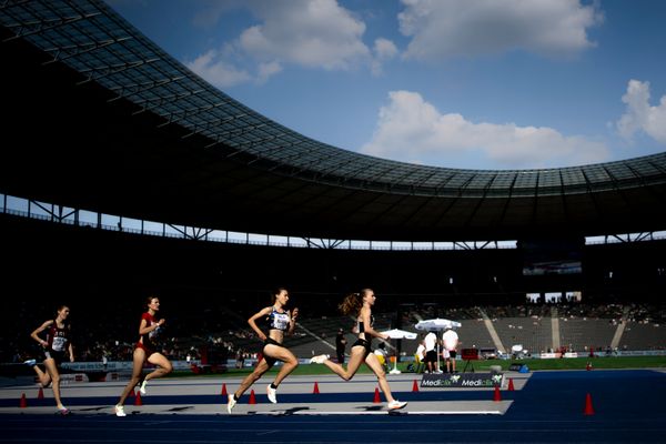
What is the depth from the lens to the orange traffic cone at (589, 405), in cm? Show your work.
Edge pixels: (589, 392), (589, 415)
True size parallel to the image plane: about 37.0 cm
Apparent size = 415 - 392 = 23 px
Focal length: about 700 px
Depth = focal length * true size / apparent size = 700 * 37.0 / 23 = 1126.1 cm
